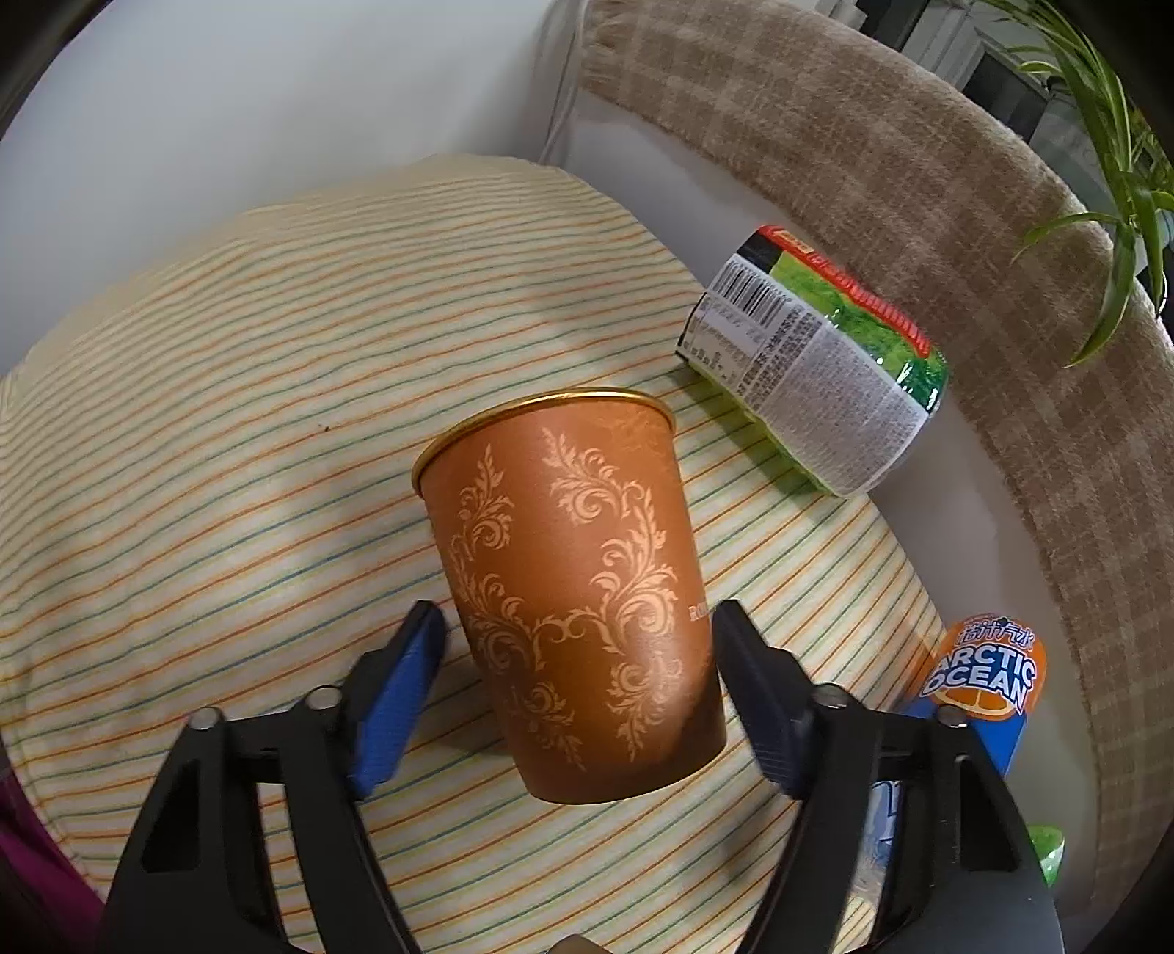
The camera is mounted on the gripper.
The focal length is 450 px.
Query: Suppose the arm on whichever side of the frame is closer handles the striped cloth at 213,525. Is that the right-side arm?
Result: no
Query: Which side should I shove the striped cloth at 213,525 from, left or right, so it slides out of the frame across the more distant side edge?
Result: left
